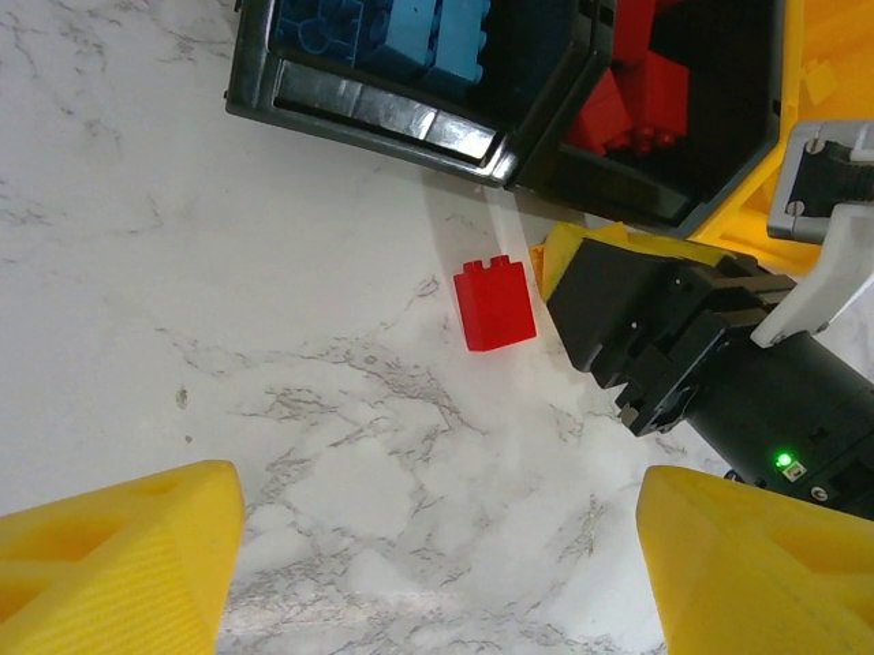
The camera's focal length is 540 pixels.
Suppose the photo fades out column by column, beginning on the right. Is the yellow bin at (829, 33) gone before the middle of the picture? Return JSON.
=> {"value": "yes"}
Suppose the arm on whichever side of the frame is closer handles the yellow bin at (829, 33). Is that the right-side arm? Return JSON.
=> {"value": "yes"}
